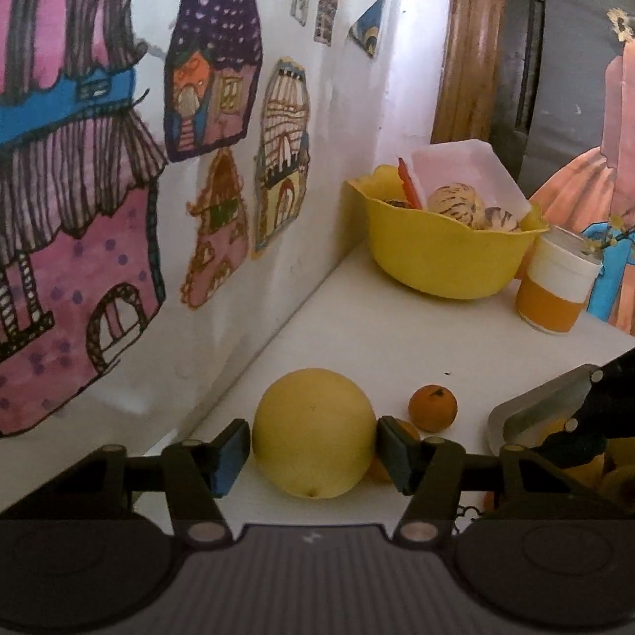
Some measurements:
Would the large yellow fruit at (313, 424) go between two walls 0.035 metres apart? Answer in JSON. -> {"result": false}
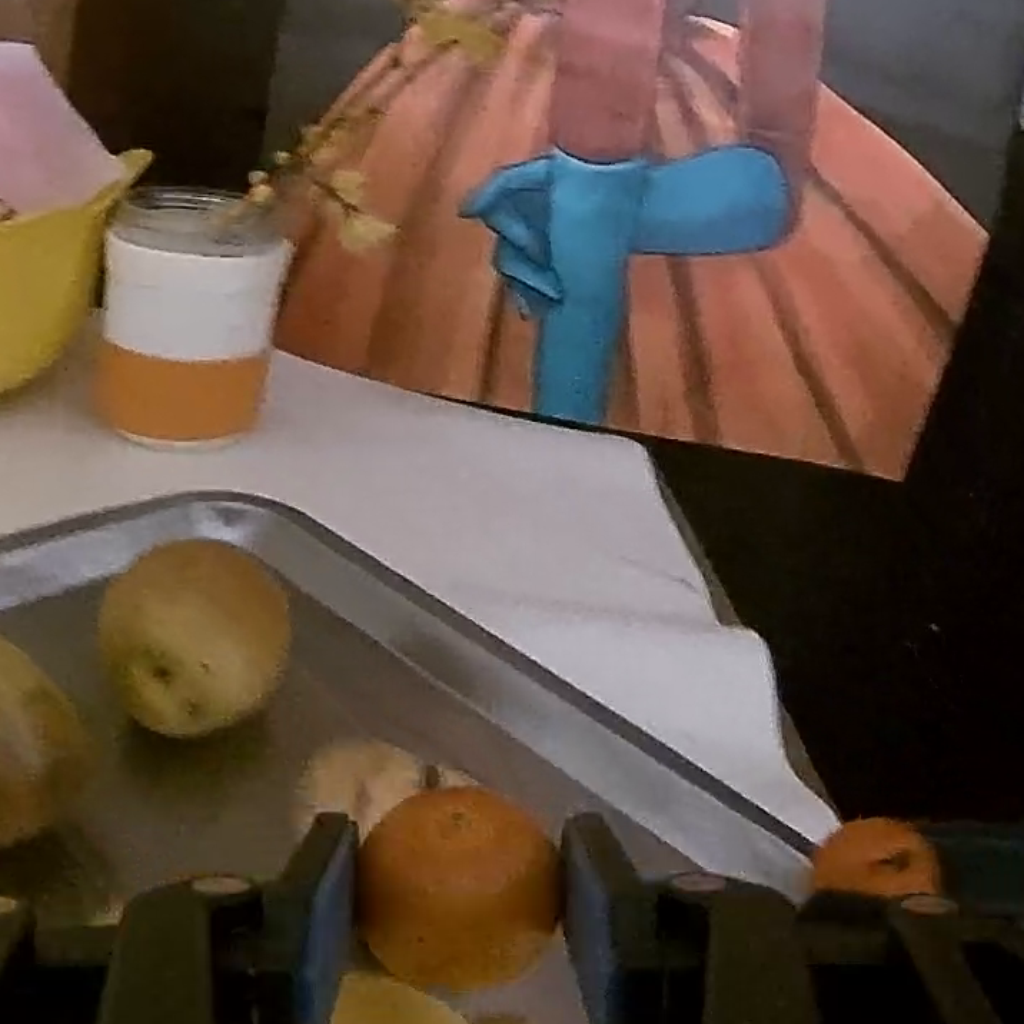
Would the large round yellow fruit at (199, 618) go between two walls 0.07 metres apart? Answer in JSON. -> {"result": true}
